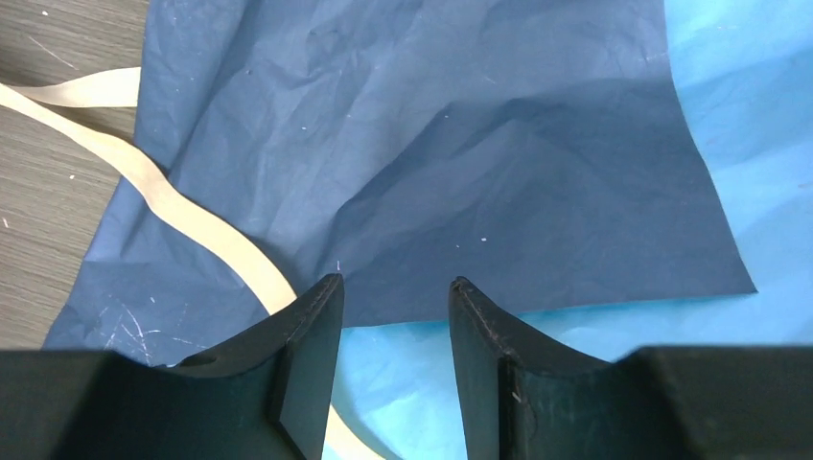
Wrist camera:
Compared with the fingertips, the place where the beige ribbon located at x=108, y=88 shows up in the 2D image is higher.
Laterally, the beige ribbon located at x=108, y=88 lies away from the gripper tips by 18.4 cm left.
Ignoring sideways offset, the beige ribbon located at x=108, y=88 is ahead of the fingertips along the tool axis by 15.9 cm.
